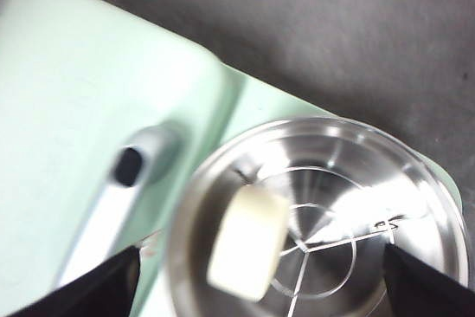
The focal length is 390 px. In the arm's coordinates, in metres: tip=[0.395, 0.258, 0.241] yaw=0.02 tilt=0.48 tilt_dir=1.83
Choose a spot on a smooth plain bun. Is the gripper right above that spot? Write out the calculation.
Smooth plain bun: pixel (247, 242)
Spot straight below the gripper: (281, 234)
Gap right in the picture ≈ -0.018 m
Gap up in the picture ≈ -0.005 m
Picture right, in the arm's axes = (cos(yaw), sin(yaw)) = (cos(0.02), sin(0.02)) = (1.000, 0.020)
Picture up, in the arm's axes = (-sin(yaw), cos(yaw)) = (-0.020, 1.000)
Move = gap right × picture right + gap up × picture up = -0.018 × (1.000, 0.020) + (-0.005) × (-0.020, 1.000) = (-0.018, -0.005) m
New position = tip + move = (0.395, 0.258) + (-0.018, -0.005) = (0.377, 0.253) m
Length of the move = √((-0.018)² + (-0.005)²) = 0.019 m
Lined up (within 0.02 m)? 0.019 < 0.02, so yes
